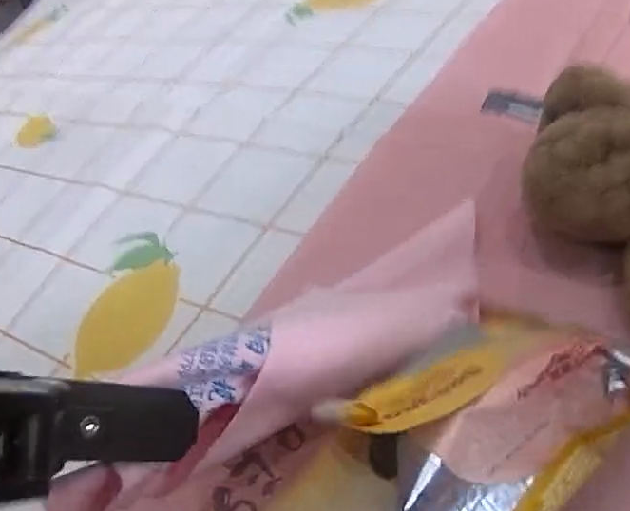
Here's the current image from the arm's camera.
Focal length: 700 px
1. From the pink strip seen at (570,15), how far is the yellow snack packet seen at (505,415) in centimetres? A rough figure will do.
33
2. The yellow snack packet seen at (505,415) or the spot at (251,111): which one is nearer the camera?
yellow snack packet seen at (505,415)
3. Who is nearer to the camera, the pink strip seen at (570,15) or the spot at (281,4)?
pink strip seen at (570,15)
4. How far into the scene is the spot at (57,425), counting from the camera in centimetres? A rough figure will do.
11
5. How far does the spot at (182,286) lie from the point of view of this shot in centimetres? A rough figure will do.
31
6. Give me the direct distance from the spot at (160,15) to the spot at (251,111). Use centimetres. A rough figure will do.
21
